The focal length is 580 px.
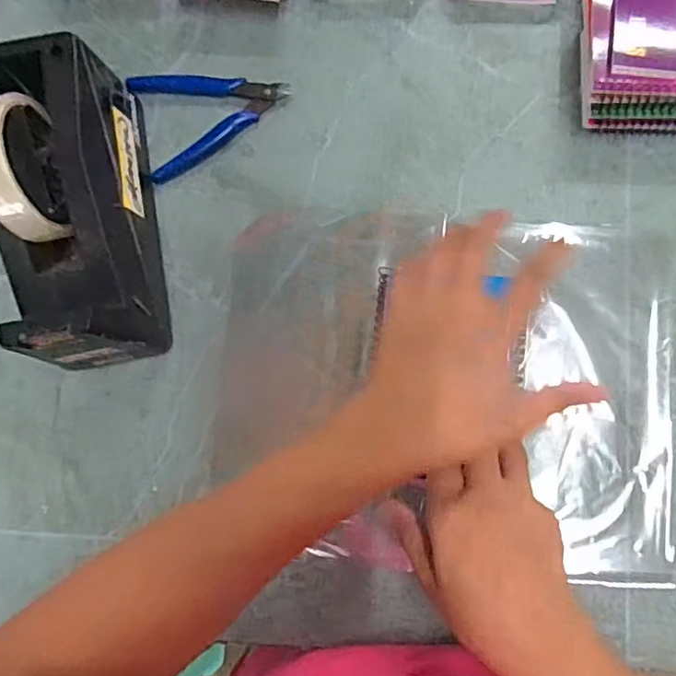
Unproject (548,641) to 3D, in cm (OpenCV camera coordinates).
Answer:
(10.2, 14.5, 27.2)

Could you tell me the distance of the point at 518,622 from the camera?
277 millimetres

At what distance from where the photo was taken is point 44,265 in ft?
1.317

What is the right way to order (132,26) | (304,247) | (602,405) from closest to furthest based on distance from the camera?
(602,405)
(304,247)
(132,26)

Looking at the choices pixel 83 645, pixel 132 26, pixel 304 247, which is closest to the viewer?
pixel 83 645

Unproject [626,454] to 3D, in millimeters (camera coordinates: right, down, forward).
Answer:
(205, 83, 388)

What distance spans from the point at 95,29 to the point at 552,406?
46.6cm

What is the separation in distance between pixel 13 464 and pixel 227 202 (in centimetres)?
24.5

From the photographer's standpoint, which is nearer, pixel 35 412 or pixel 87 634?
pixel 87 634

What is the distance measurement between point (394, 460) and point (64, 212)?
0.860 ft

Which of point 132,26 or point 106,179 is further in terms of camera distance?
point 132,26

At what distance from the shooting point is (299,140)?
0.458 m

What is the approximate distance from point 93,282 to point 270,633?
10.43 inches

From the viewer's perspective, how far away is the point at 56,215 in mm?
381

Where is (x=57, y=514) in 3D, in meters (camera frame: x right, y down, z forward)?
(-0.194, 0.124, 0.455)

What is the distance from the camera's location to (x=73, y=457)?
0.460 metres

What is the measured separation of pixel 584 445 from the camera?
0.400 m

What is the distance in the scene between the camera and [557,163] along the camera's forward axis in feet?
1.390

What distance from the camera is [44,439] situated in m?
0.464

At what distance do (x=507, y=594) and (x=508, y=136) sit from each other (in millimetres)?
327

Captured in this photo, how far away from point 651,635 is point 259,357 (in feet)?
1.104

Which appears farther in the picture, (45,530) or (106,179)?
(45,530)

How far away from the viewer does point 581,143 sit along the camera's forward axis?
1.384 ft
